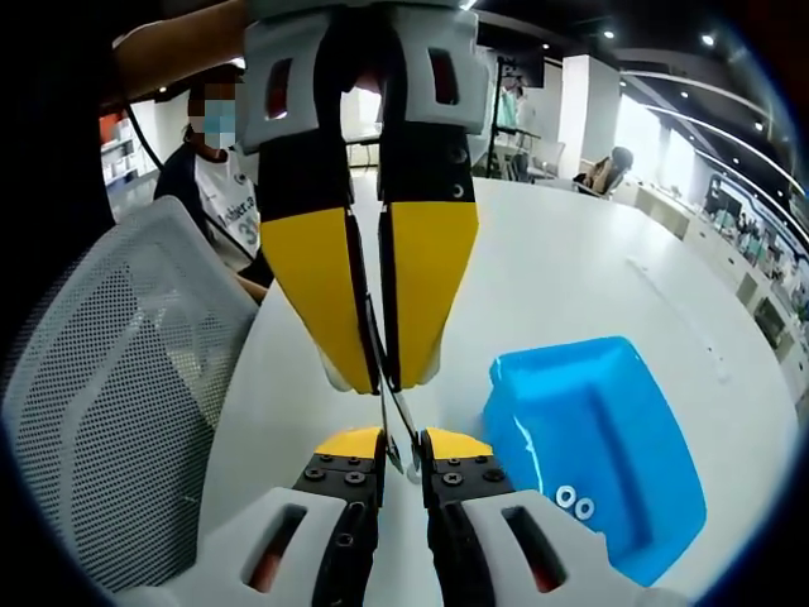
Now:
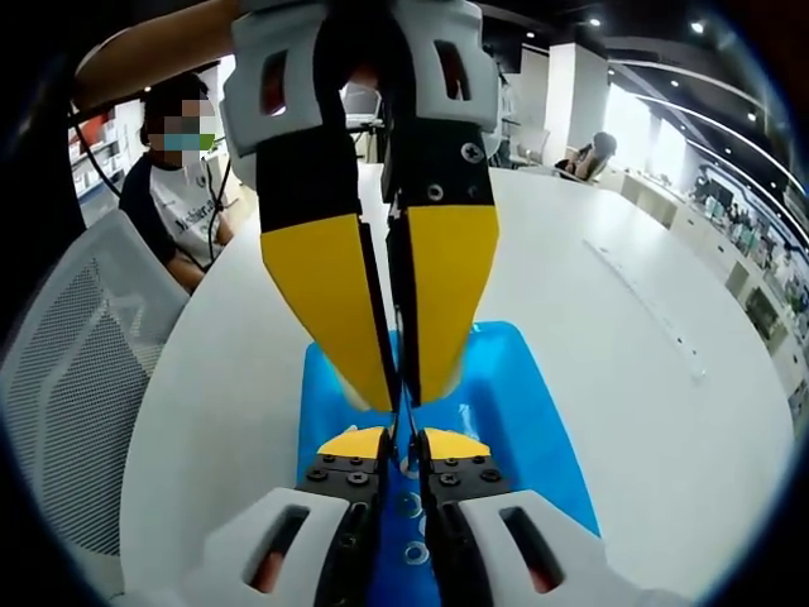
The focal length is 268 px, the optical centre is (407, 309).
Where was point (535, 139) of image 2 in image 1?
[550, 151]
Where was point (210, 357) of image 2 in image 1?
[312, 377]
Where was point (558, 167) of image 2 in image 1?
[576, 181]
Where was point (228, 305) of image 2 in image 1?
hidden
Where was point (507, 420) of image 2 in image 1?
[619, 416]
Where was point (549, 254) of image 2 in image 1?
[606, 274]
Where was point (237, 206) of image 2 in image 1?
hidden
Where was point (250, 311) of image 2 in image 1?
hidden
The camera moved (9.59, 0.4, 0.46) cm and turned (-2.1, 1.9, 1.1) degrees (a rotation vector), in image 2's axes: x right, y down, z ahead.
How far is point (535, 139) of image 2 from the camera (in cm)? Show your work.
Match in image 1: (550, 151)
Lens distortion: too large to triangulate
Estimated depth ≈ 268.3 cm
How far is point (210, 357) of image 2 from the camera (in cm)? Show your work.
Match in image 1: (312, 377)
Lens distortion: too large to triangulate
Estimated depth ≈ 18.8 cm
